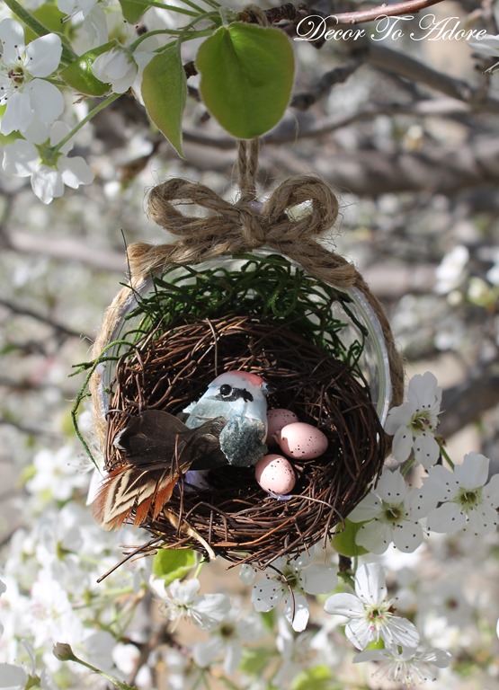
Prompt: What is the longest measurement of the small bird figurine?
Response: 6.2 cm.

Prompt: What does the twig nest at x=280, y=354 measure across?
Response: 8.9 cm.

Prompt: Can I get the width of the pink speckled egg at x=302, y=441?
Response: 1.1 cm.

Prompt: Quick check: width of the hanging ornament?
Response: 8.9 cm.

